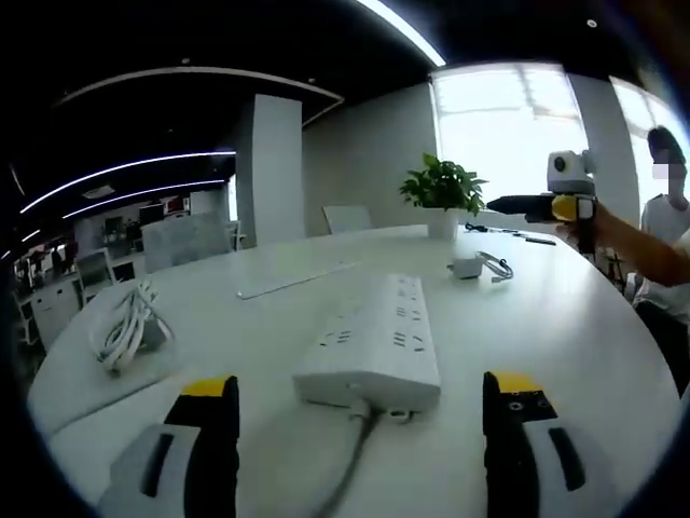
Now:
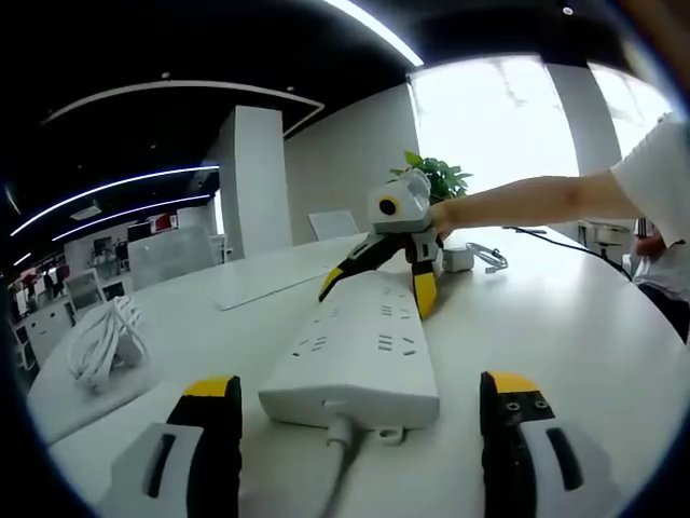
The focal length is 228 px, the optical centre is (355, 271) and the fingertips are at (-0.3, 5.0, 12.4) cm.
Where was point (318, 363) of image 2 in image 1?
[343, 352]
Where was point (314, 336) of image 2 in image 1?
[338, 330]
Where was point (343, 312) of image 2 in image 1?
[363, 310]
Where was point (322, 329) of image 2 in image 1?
[346, 324]
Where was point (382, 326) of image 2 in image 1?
[396, 325]
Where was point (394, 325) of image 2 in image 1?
[406, 324]
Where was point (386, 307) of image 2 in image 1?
[400, 308]
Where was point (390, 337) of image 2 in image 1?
[404, 335]
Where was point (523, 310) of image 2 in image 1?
[525, 317]
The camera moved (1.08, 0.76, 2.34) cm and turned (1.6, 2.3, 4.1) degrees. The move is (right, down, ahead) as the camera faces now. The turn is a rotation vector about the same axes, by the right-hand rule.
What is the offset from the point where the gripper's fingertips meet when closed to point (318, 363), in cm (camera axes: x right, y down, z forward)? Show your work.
In image 1: (343, 352)
Lens distortion: too large to triangulate
Depth ≈ 10.6 cm
Right of the camera ≈ -1.8 cm
Down from the camera ≈ 4.6 cm
From the fingertips = (right, down, depth) - fingertips = (-1.8, 4.6, 10.6) - (-0.3, 5.0, 12.4) = (-1.5, -0.4, -1.8) cm
If I closed now, would that point be between the fingertips? yes
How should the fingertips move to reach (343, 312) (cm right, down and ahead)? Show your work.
In image 1: (363, 310)
Lens distortion: small
Corrected for the turn = (363, 310) rotated by (-1.6, -2.3, -4.1) degrees = (357, 316)
Parallax in x = 357 - 343 = 14 px
Pixels from centre = 357 - 355 = 2 px
Depth = (focal length × move right - pixels from centre × move ahead) / parallax = (228 × 1.08 - 2 × 2.34) / 14 = (246.24 - 4.68) / 14 = 241.56 / 14 = 17.3 cm
Right of the camera = (x - centre x) × depth / focal length = (343 - 355) × 17.3 / 228 = -0.9 cm
Down from the camera = (y - centre y) × depth / focal length = (312 - 271) × 17.3 / 228 = 3.1 cm
From the fingertips = (right, down, depth) - fingertips = (-0.9, 3.1, 17.3) - (-0.3, 5.0, 12.4) = (-0.6, -1.9, 4.9) cm
If I closed now, would that point be between the fingertips? no
